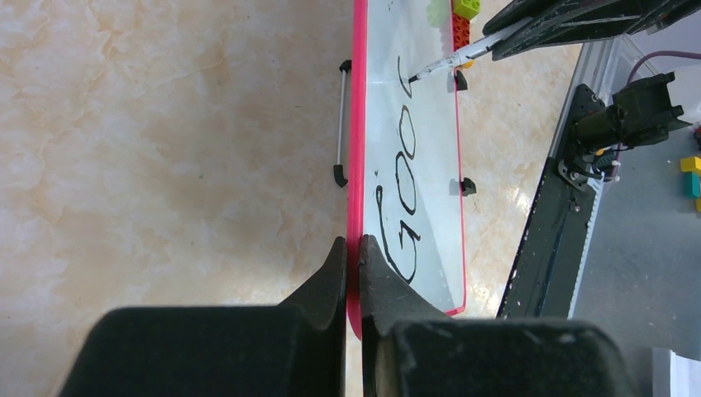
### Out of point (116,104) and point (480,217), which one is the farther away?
point (480,217)

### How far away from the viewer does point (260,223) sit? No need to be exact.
361 millimetres

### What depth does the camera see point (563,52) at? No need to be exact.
634 millimetres

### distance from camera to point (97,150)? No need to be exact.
312 millimetres

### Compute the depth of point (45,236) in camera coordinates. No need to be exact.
287 millimetres

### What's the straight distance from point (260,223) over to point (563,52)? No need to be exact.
613 millimetres

